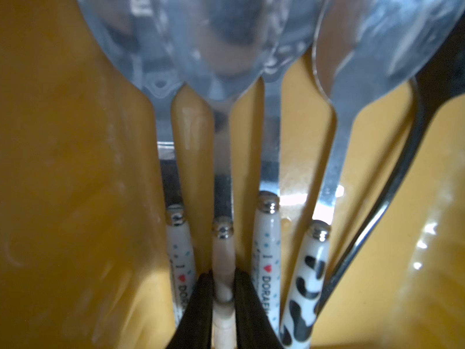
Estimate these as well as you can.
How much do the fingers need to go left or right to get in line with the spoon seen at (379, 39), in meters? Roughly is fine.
Right: 0.05 meters.

